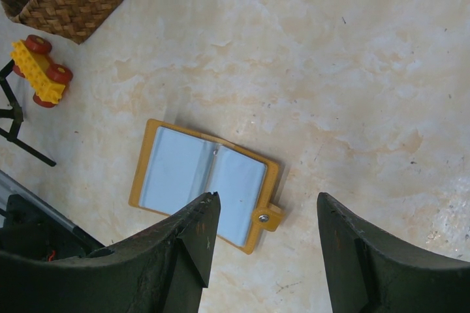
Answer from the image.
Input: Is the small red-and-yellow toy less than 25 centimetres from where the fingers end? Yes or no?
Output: No
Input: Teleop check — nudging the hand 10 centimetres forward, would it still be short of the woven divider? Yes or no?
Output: Yes
